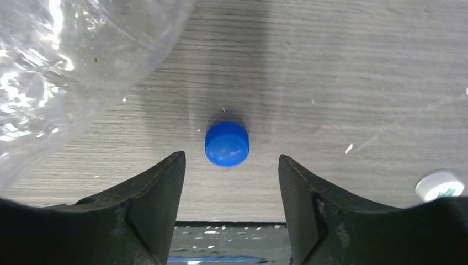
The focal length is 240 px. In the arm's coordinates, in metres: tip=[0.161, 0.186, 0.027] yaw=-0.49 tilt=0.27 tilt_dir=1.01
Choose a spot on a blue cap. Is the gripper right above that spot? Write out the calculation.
Blue cap: at (226, 139)
Spot straight below the gripper: (230, 153)
Error right in the picture ≈ -0.002 m
Error up in the picture ≈ 0.009 m
Picture right, in the arm's axes = (cos(yaw), sin(yaw)) = (cos(-0.49), sin(-0.49)) = (0.882, -0.471)
Picture up, in the arm's axes = (-sin(yaw), cos(yaw)) = (0.471, 0.882)
Move = error right × picture right + error up × picture up = -0.002 × (0.882, -0.471) + 0.009 × (0.471, 0.882) = (0.002, 0.009) m
Goal = tip + move = (0.161, 0.186) + (0.002, 0.009) = (0.163, 0.195) m
Distance to move = √(0.002² + 0.009²) = 0.009 m
Lined up (within 0.02 m)? 0.009 < 0.02, so yes
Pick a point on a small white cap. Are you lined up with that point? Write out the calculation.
Small white cap: at (439, 185)
Spot straight below the gripper: (230, 153)
Error right in the picture ≈ 0.169 m
Error up in the picture ≈ -0.046 m
Picture right, in the arm's axes = (cos(yaw), sin(yaw)) = (cos(-0.49), sin(-0.49)) = (0.882, -0.471)
Picture up, in the arm's axes = (-sin(yaw), cos(yaw)) = (0.471, 0.882)
Move = error right × picture right + error up × picture up = 0.169 × (0.882, -0.471) + (-0.046) × (0.471, 0.882) = (0.127, -0.120) m
Goal = tip + move = (0.161, 0.186) + (0.127, -0.120) = (0.288, 0.066) m
Distance to move = √(0.127² + (-0.120)²) = 0.175 m
Lined up (within 0.02 m)? 0.175 ≥ 0.02, so no
